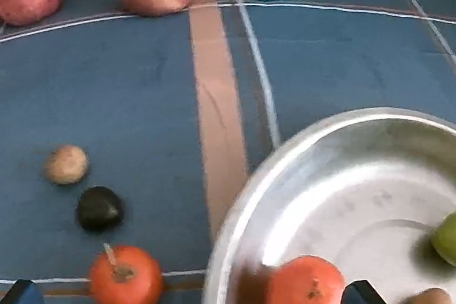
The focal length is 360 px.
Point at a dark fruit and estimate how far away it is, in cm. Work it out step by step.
Position in the image: (100, 208)
Opposite edges: (75, 209), (124, 209)
Span in the image = 124 - 75 = 49 px
True span ~ 2.7 cm
Distance = focal length * true span / span in the image = 360 * 2.7 / 49 = 19.8 cm
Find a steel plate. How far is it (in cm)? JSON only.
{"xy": [377, 143], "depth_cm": 19.0}
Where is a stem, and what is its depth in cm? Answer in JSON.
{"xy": [125, 281], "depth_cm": 15.4}
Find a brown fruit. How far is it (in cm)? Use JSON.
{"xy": [66, 165], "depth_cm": 19.7}
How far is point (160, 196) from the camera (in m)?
0.200
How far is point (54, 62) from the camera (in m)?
0.257
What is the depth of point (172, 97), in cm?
22.9
